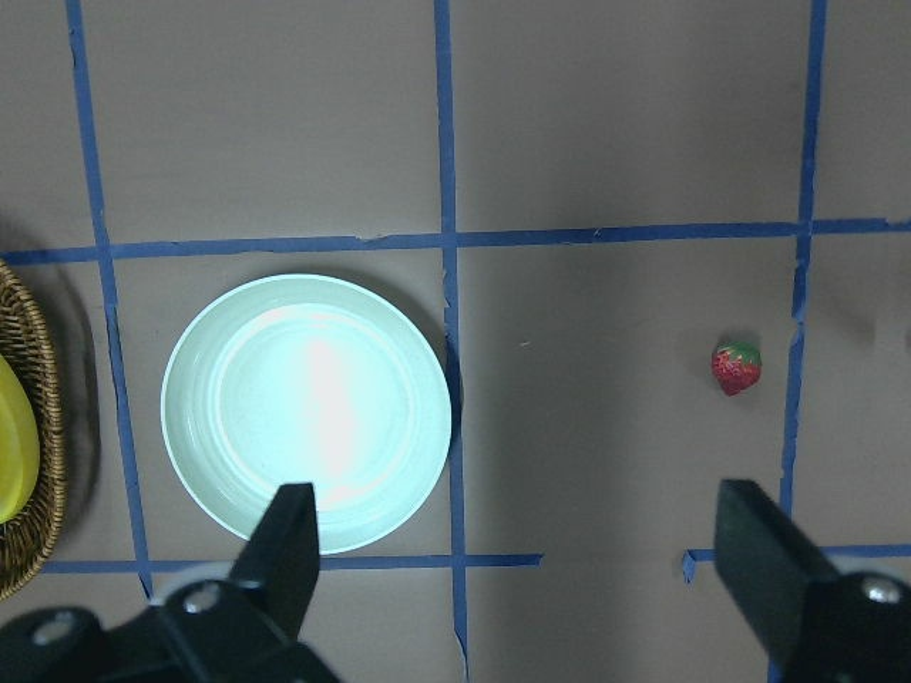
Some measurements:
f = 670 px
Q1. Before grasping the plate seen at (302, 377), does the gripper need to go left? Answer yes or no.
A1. yes

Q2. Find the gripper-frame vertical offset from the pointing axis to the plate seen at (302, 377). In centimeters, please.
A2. down 5.1 cm

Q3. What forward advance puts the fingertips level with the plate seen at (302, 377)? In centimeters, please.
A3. approximately 29.7 cm

